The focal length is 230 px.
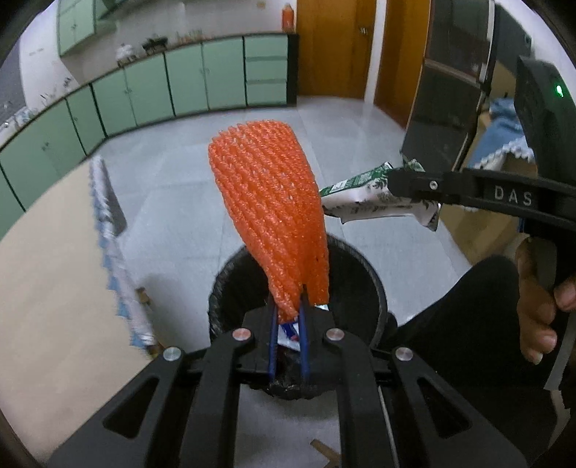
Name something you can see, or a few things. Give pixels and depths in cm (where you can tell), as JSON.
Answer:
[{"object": "orange foam net sleeve", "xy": [271, 209]}, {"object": "wooden door", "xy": [334, 45]}, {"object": "black trash bin", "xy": [363, 276], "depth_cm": 46.5}, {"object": "carton", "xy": [363, 195]}]

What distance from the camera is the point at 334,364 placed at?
68 millimetres

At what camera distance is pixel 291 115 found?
6.001 feet

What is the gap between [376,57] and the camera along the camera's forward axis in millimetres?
1860

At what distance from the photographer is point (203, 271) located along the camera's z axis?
0.774m

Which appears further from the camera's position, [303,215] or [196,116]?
[196,116]

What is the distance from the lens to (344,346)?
2.83 inches

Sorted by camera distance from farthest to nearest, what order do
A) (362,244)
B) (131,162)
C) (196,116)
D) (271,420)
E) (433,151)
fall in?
(196,116) → (131,162) → (433,151) → (362,244) → (271,420)

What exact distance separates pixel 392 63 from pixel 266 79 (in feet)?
5.029

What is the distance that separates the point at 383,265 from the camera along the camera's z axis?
810mm

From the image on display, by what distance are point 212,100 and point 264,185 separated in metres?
2.181

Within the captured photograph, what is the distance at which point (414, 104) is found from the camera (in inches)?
40.86

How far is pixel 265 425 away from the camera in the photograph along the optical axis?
44.5 centimetres

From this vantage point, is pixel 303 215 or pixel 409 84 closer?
pixel 303 215

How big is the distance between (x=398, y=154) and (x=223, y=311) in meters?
1.564

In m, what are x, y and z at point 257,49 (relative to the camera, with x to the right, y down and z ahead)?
(-0.266, -1.605, 1.453)

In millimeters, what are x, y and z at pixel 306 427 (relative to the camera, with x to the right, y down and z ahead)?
(50, 527, 442)

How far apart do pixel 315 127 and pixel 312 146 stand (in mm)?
359
